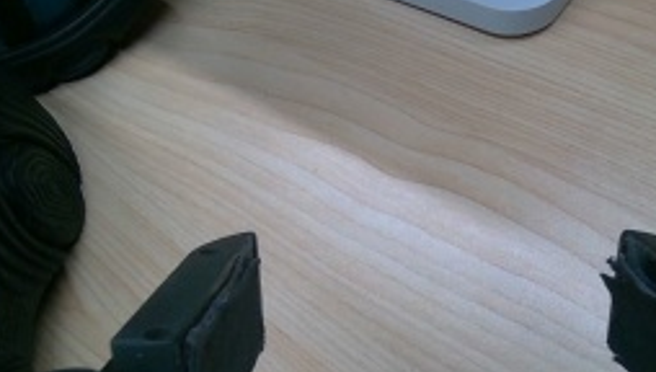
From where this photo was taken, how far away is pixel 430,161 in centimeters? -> 21.3
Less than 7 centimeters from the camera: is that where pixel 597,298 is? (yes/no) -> No.
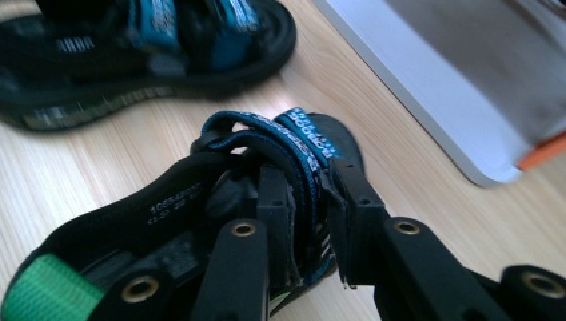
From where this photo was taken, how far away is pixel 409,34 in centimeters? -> 25.8
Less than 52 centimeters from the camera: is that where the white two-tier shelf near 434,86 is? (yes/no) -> Yes.
